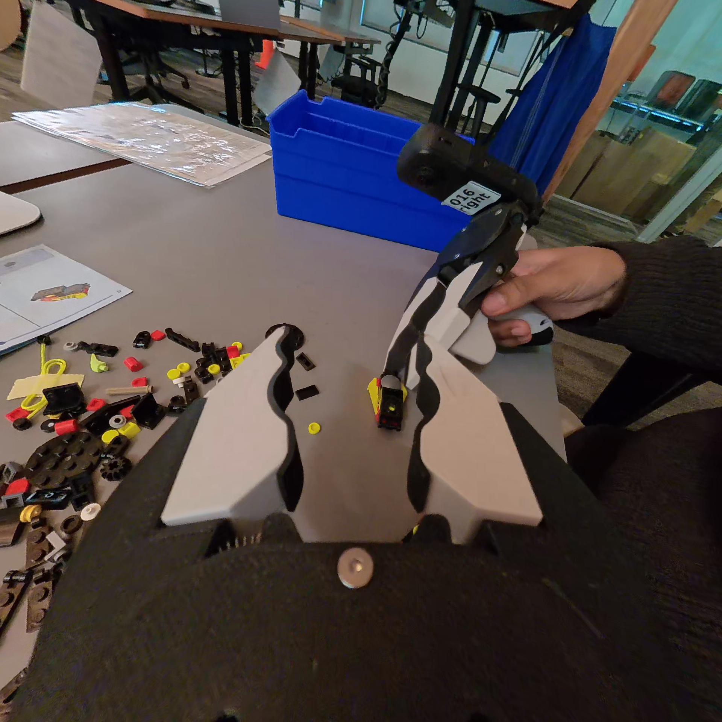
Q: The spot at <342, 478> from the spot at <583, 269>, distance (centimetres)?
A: approx. 24 centimetres
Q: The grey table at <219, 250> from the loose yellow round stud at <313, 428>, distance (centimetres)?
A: approx. 23 centimetres
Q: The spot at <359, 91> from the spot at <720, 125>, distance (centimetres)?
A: approx. 369 centimetres
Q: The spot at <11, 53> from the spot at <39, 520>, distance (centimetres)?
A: approx. 479 centimetres
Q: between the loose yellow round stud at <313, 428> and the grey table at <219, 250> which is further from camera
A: the grey table
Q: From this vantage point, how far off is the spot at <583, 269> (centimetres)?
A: approx. 24 centimetres
